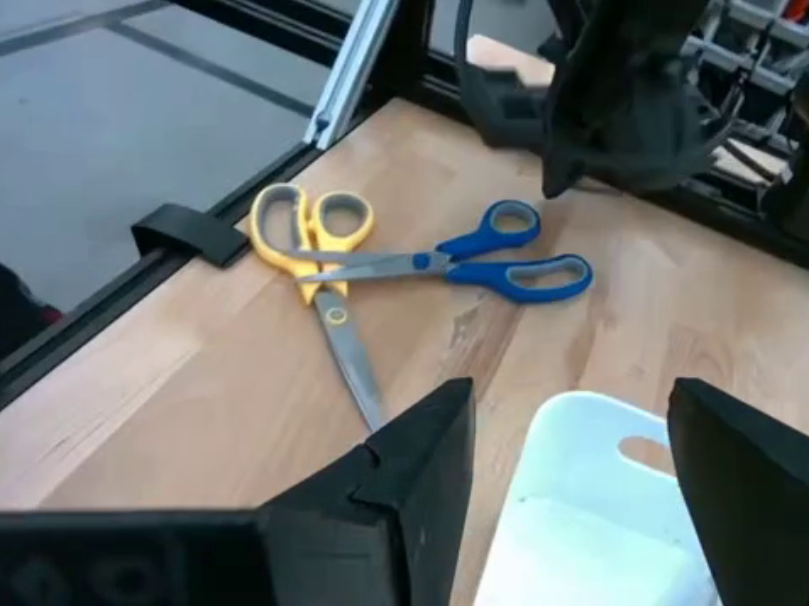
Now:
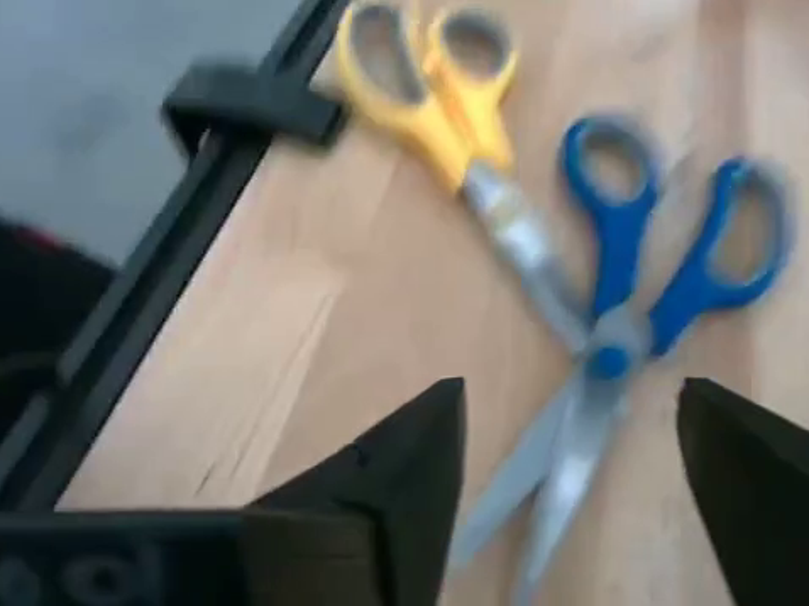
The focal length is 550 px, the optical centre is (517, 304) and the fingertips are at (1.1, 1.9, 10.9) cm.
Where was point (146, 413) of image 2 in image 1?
[37, 402]
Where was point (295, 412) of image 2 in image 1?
[136, 414]
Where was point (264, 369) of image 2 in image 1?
[128, 386]
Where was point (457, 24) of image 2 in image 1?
[335, 201]
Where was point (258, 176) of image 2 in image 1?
[175, 276]
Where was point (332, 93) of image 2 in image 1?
[246, 235]
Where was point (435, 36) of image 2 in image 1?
[318, 206]
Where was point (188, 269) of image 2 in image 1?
[107, 322]
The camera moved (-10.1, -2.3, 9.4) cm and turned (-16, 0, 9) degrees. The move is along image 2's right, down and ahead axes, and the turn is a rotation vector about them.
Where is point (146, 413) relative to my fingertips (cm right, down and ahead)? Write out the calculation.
In image 1: (37, 402)
Lens distortion: small
With the camera's turn undone = (37, 402) rotated by (16, 0, -9) degrees = (59, 320)
Shift in y = 320 - 413 = -93 px
Pixels from centre = 320 - 304 = 16 px
Depth = (focal length * move down - pixels from centre * move ahead) / shift = (550 * (-2.3) - 16 * 9.4) / (-93) = (-1265 - 150.4) / (-93) = -1415.4 / (-93) = 15.2 cm
Right of the camera ~ -10.4 cm
Down from the camera ~ 3.1 cm
From the fingertips = (right, down, depth) - fingertips = (-10.4, 3.1, 15.2) - (1.1, 1.9, 10.9) = (-11.5, 1.2, 4.3) cm
Between the fingers? no
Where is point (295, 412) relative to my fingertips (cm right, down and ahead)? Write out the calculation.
In image 1: (136, 414)
Lens distortion: small
With the camera's turn undone = (136, 414) rotated by (16, 0, -9) degrees = (157, 316)
Shift in x = 157 - 295 = -138 px
Pixels from centre = 157 - 517 = -360 px
Depth = (focal length * move right - pixels from centre * move ahead) / shift = (550 * (-10.1) - (-360) * 9.4) / (-138) = (-5555 - (-3384)) / (-138) = -2171 / (-138) = 15.7 cm
Right of the camera = (x - centre x) * depth / focal length = (295 - 517) * 15.7 / 550 = -6.3 cm
Down from the camera = (y - centre y) * depth / focal length = (412 - 304) * 15.7 / 550 = 3.1 cm
From the fingertips = (right, down, depth) - fingertips = (-6.3, 3.1, 15.7) - (1.1, 1.9, 10.9) = (-7.4, 1.2, 4.8) cm
Between the fingers? no
